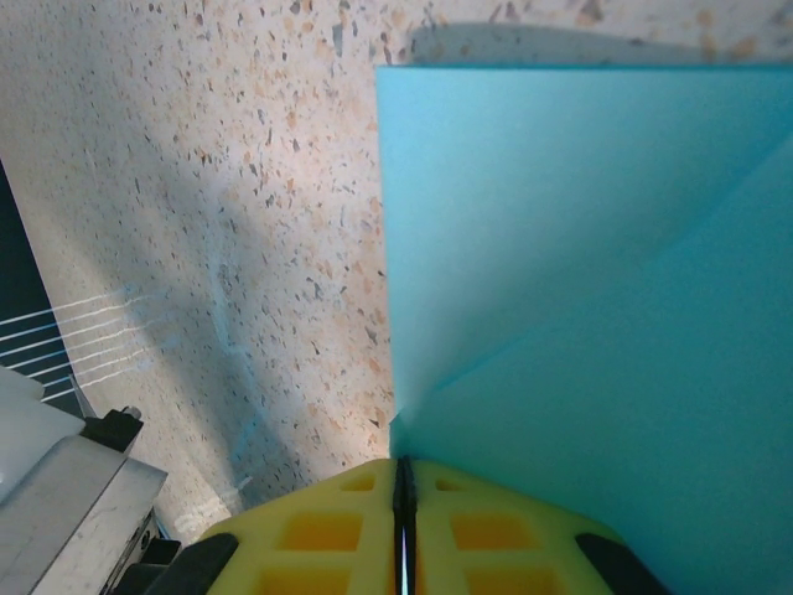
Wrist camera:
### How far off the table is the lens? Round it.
approximately 5 cm

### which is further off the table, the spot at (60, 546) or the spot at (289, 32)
the spot at (60, 546)

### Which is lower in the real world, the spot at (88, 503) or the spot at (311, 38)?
the spot at (311, 38)

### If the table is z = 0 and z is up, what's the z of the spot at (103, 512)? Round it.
approximately 5 cm

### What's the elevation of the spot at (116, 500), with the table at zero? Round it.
approximately 4 cm

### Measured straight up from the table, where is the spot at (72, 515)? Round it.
approximately 5 cm

